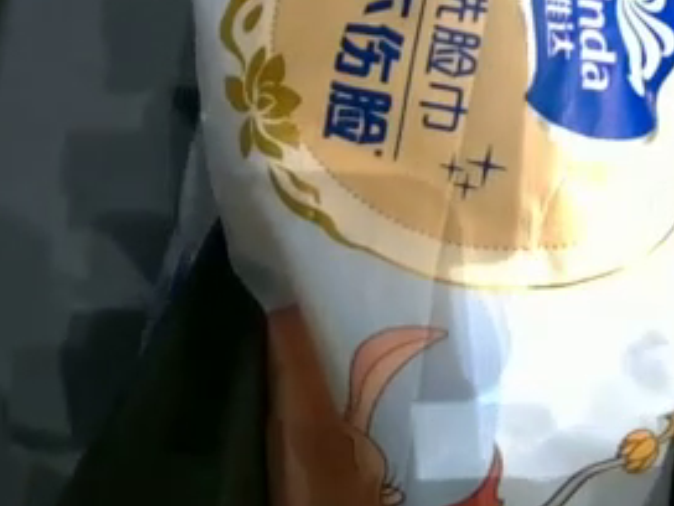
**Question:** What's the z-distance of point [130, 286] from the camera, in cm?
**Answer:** 20.7cm

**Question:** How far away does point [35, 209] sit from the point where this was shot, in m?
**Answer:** 0.210m

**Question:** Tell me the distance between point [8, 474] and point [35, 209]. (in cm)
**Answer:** 6.8cm

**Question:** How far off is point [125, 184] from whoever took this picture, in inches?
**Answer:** 8.1in

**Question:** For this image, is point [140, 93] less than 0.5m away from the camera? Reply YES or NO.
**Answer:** YES

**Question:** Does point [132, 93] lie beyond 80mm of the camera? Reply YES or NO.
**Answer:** YES

